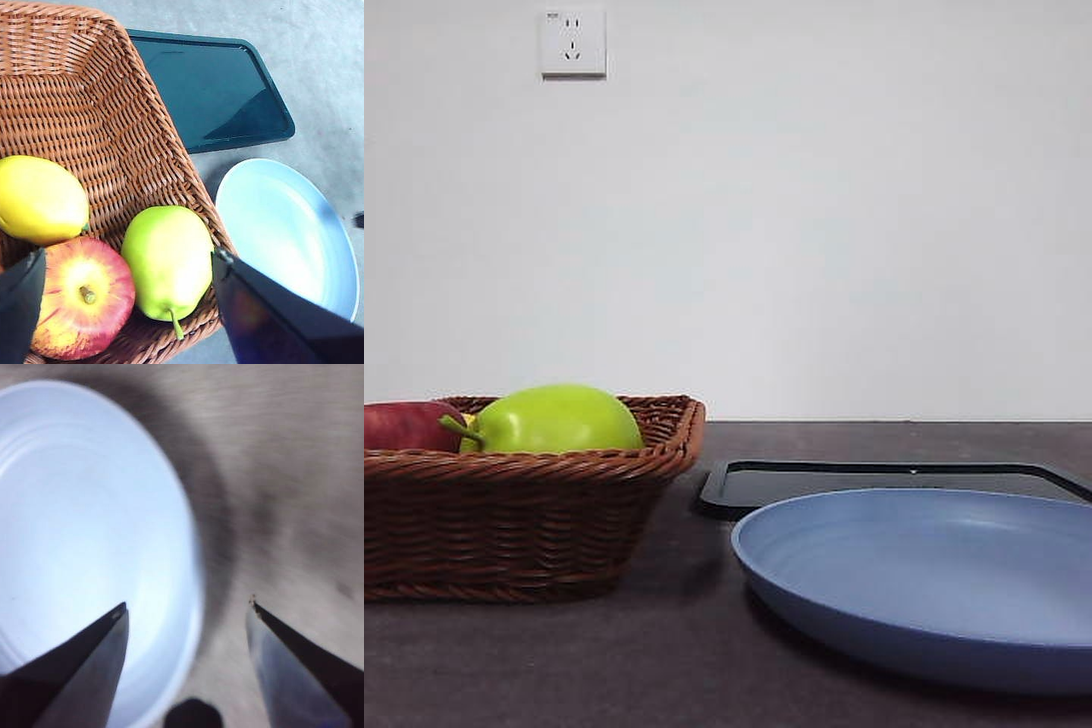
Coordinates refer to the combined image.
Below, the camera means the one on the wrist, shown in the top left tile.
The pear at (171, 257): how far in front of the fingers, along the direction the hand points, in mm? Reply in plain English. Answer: In the pointing direction, the distance still to close between the jaws and the pear at (171, 257) is 118 mm.
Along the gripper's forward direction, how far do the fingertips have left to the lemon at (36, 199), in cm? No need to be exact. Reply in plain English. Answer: The lemon at (36, 199) lies ahead of the gripper tips, along the gripper axis, by 13 cm.
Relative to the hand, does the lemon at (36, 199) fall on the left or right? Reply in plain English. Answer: Relative to the gripper, the lemon at (36, 199) is on the left.
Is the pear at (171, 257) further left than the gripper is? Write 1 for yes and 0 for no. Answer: 0
